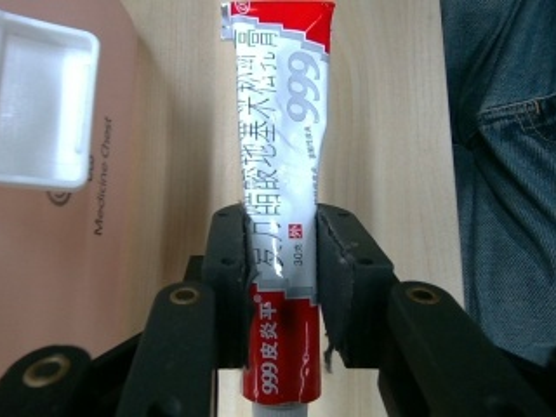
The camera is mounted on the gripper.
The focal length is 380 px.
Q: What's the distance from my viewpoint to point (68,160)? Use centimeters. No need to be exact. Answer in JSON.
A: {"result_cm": 10}
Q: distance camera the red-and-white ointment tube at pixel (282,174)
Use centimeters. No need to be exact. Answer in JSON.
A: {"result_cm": 9}
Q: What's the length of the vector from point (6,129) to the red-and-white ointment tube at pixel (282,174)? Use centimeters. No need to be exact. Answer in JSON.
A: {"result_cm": 7}
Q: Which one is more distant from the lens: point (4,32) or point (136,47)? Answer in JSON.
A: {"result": "point (136,47)"}
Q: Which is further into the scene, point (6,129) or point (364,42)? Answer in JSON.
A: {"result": "point (364,42)"}
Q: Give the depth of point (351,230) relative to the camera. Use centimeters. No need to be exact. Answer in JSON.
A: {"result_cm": 8}
